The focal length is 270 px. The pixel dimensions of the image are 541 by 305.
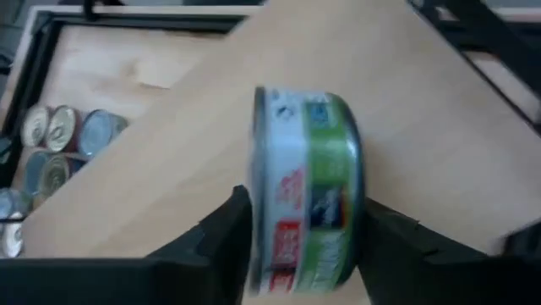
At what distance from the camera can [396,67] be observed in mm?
146

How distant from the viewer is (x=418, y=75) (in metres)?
0.142

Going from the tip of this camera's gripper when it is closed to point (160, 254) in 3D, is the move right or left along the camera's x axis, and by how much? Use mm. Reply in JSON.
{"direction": "left", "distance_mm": 36}

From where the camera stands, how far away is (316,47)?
0.168 meters

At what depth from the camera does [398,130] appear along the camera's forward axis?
14.0 centimetres

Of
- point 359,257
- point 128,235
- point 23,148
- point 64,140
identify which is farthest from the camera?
point 23,148

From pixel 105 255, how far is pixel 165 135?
0.371 ft

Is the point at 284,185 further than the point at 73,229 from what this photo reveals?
No

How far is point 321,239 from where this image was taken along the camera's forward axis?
82 mm

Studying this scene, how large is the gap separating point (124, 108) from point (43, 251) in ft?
0.917

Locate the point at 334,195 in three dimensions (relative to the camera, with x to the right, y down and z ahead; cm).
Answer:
(1.7, 1.2, 7.9)

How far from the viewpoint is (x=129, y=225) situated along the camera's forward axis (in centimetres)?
21.8

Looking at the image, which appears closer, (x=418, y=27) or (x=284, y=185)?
(x=284, y=185)

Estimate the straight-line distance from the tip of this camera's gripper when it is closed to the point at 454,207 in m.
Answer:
0.074

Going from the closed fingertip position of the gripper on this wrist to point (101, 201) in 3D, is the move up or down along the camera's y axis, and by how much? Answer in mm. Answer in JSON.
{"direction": "down", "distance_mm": 24}

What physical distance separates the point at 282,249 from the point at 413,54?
0.406 ft

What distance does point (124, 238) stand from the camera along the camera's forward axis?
21.9cm

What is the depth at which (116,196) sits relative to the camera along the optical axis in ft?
0.759

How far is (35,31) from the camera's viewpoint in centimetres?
62.7

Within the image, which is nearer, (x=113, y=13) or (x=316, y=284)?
(x=316, y=284)

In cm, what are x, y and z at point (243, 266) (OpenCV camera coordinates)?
(-1.0, 3.6, 8.8)

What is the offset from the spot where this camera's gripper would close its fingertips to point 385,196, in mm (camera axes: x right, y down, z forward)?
(45, 4, 29)

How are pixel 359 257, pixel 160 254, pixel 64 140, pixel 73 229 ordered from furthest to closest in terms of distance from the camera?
pixel 64 140
pixel 73 229
pixel 359 257
pixel 160 254

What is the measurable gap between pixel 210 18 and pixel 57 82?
1.412 feet

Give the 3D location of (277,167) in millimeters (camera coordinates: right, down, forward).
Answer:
(1, 4, 77)

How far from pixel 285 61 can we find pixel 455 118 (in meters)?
0.101

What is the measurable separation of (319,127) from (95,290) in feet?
0.218
